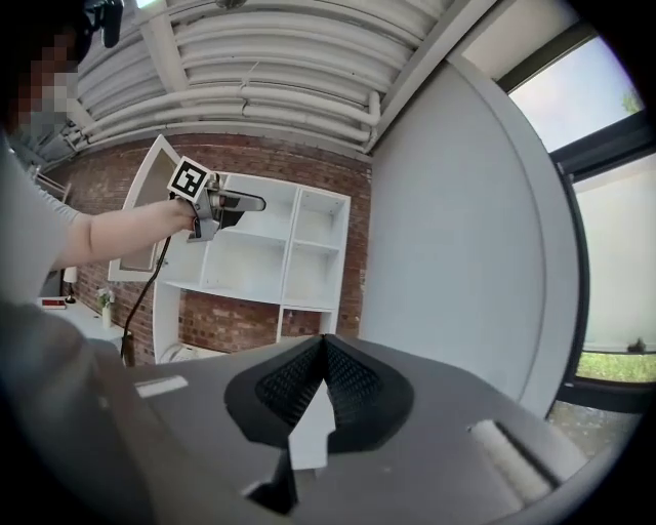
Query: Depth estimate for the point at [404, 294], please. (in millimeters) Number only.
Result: 741
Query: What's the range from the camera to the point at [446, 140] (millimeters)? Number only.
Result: 527
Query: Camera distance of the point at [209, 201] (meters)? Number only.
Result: 0.245
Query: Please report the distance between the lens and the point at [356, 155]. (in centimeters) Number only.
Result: 128.7
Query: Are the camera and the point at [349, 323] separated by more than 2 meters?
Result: No
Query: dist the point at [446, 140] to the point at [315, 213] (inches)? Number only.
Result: 34.9
